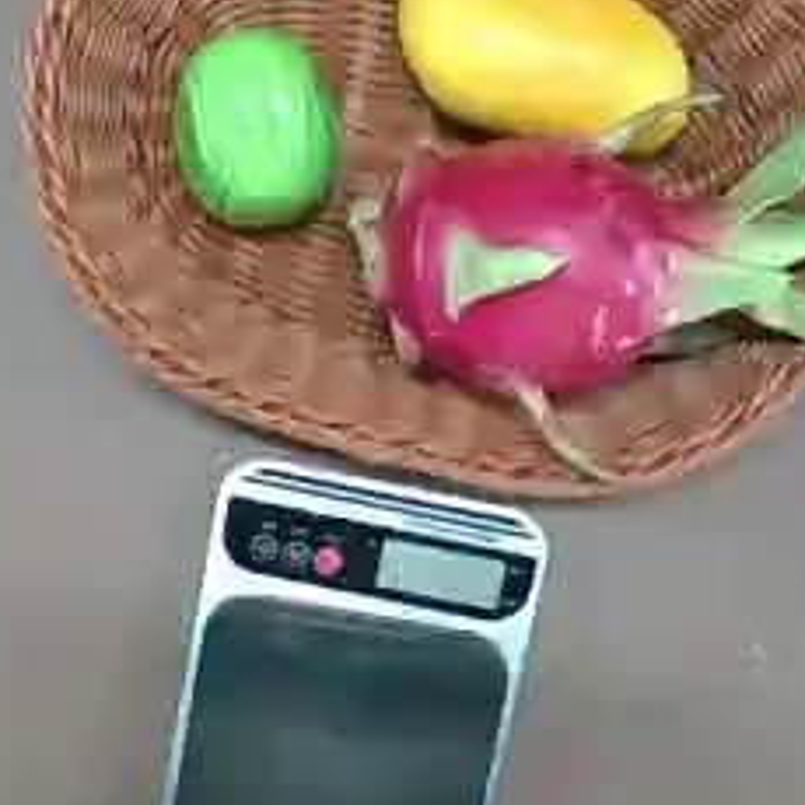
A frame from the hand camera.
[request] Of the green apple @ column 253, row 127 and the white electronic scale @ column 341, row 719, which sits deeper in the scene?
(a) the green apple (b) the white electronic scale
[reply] (b)
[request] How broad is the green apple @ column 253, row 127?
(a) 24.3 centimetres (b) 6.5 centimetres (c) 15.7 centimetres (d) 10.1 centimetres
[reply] (b)
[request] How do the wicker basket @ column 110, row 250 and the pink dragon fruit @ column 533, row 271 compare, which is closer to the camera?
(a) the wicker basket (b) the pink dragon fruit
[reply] (b)
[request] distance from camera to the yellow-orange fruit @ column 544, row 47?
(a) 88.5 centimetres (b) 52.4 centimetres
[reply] (b)
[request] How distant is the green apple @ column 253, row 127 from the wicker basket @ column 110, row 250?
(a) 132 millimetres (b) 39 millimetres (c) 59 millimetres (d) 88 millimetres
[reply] (d)
